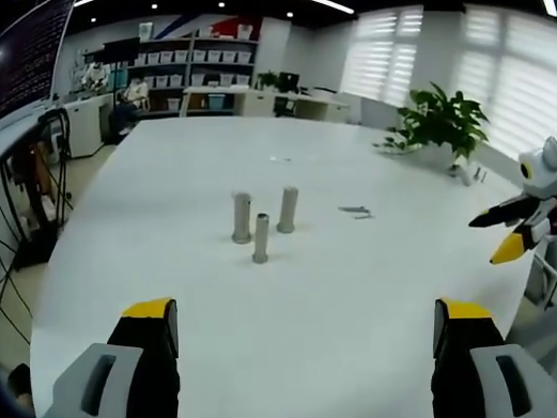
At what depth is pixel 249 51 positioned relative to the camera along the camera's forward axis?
4187mm

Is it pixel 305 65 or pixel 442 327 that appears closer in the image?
pixel 442 327

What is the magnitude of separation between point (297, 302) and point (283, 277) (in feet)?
0.12

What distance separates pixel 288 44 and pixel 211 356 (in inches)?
232.59

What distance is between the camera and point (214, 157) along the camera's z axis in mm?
532

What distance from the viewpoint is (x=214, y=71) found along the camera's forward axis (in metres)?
4.21

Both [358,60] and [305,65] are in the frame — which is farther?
[305,65]

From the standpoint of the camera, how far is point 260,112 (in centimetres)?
273.7

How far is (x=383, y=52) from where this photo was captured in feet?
8.79

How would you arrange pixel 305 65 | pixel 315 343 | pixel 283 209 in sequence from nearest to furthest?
pixel 315 343 → pixel 283 209 → pixel 305 65

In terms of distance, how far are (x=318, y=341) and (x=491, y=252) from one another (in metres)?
0.43

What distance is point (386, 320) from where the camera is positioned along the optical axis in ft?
0.68

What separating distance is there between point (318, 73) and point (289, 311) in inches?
212.24

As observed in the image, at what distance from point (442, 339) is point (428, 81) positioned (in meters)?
3.19

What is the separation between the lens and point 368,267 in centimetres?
27.7

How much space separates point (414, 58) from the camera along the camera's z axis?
7.150 ft

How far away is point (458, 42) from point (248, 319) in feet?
10.66

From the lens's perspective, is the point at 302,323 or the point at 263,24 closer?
the point at 302,323

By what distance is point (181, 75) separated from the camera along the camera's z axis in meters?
4.02

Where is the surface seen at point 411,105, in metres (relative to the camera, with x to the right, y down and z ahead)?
(1.761, -1.410, 2.443)

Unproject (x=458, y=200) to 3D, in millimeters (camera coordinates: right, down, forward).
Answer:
(537, -23, 524)

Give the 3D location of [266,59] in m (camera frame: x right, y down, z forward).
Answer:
(-0.359, -3.451, 4.423)

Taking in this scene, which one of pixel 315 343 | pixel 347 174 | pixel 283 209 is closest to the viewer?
pixel 315 343
